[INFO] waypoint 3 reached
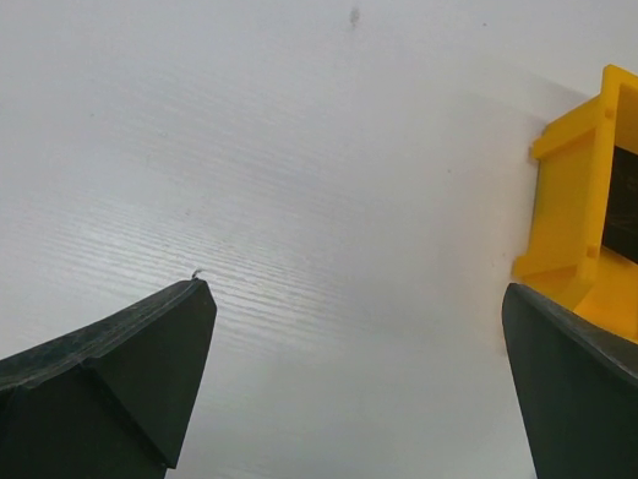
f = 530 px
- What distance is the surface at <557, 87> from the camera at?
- 0.393 metres
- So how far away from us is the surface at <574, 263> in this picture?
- 0.285 metres
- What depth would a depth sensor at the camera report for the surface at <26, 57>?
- 0.314 metres
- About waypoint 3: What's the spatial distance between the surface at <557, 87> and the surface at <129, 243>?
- 0.325 metres
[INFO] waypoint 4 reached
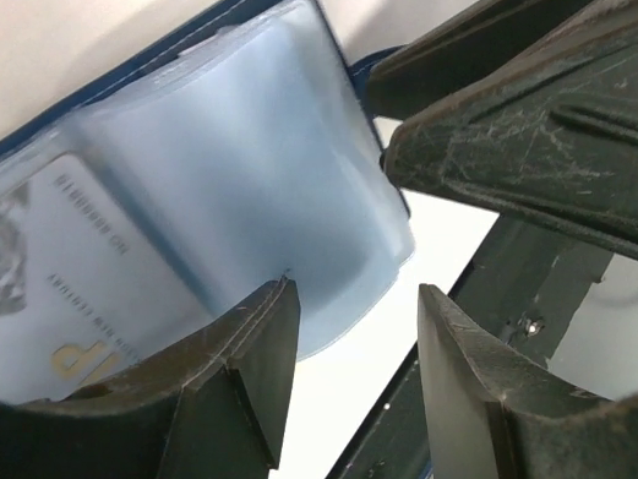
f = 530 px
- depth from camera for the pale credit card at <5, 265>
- 0.126 metres
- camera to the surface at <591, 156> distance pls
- 0.104 metres
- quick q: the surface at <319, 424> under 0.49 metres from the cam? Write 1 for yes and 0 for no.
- 1
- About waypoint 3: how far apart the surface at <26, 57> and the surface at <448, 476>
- 0.348 metres
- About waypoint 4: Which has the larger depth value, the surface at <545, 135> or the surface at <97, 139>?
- The surface at <97, 139>
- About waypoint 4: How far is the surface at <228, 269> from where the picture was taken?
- 0.155 metres
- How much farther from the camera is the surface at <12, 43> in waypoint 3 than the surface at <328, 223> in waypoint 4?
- 0.153 metres
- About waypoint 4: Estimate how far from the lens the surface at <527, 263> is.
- 0.292 metres
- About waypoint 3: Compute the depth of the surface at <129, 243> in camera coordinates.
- 0.307 metres
